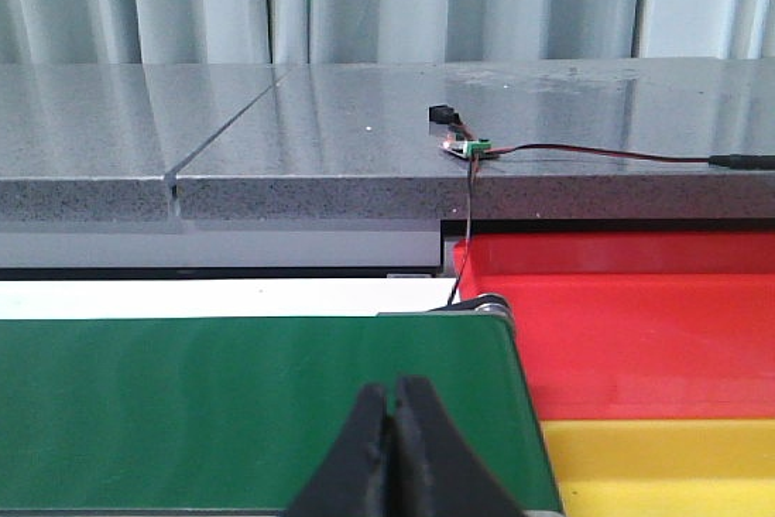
**how far to the red tray at (643, 325) from the fingertips
I need it in centimetres. Roughly is fine.**
45 cm

**how far to the yellow tray at (688, 509) from the fingertips
I need it in centimetres. Roughly is fine.**
29 cm

